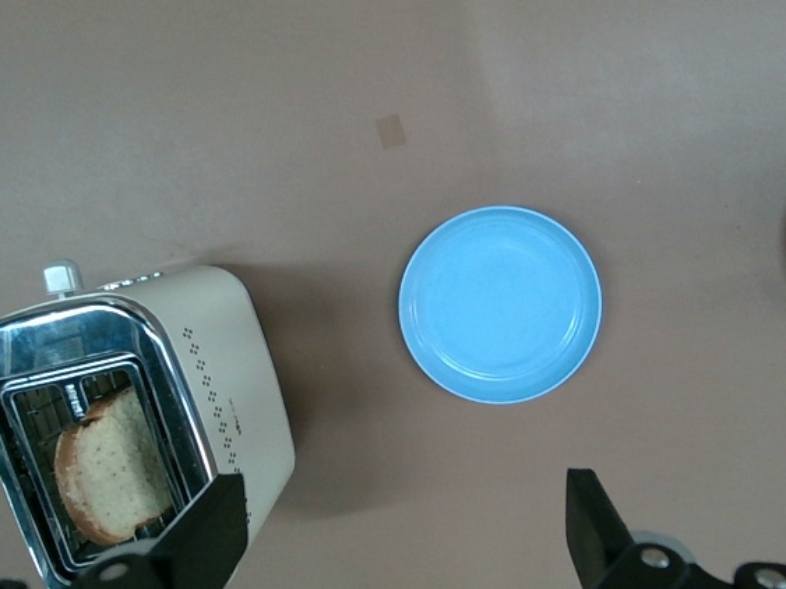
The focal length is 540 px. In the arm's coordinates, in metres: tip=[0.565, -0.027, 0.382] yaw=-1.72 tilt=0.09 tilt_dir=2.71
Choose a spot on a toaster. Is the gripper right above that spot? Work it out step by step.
Toaster: pixel (232, 356)
Going straight down, the gripper lands at: (443, 275)
Offset right in the image ≈ -0.181 m
Offset up in the image ≈ -0.053 m
Image right, in the arm's axes = (cos(yaw), sin(yaw)) = (cos(-1.72), sin(-1.72)) = (-0.149, -0.989)
Image up, in the arm's axes = (-sin(yaw), cos(yaw)) = (0.989, -0.149)
Move = offset right * image right + offset up * image up = -0.181 * (-0.149, -0.989) + (-0.053) * (0.989, -0.149) = (-0.025, 0.187) m
Goal = tip + move = (0.565, -0.027) + (-0.025, 0.187) = (0.540, 0.160) m
Length of the move = sqrt((-0.025)^2 + 0.187^2) = 0.189 m
Lined up (within 0.02 m)? 0.189 >= 0.02, so no
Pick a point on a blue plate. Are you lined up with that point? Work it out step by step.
Blue plate: pixel (501, 303)
Going straight down, the gripper lands at: (443, 275)
Offset right in the image ≈ 0.059 m
Offset up in the image ≈ -0.031 m
Image right, in the arm's axes = (cos(yaw), sin(yaw)) = (cos(-1.72), sin(-1.72)) = (-0.149, -0.989)
Image up, in the arm's axes = (-sin(yaw), cos(yaw)) = (0.989, -0.149)
Move = offset right * image right + offset up * image up = 0.059 * (-0.149, -0.989) + (-0.031) * (0.989, -0.149) = (-0.039, -0.054) m
Goal = tip + move = (0.565, -0.027) + (-0.039, -0.054) = (0.526, -0.081) m
Length of the move = sqrt((-0.039)^2 + (-0.054)^2) = 0.067 m
Lined up (within 0.02 m)? 0.067 >= 0.02, so no
